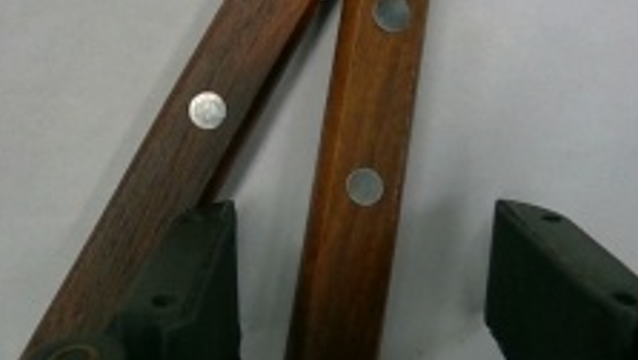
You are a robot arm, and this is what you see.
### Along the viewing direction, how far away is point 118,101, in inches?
4.3 inches.

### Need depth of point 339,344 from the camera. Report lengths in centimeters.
10.1 centimeters.

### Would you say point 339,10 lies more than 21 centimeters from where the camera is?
No.

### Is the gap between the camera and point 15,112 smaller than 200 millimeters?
Yes.

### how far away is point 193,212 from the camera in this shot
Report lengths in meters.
0.103 meters.

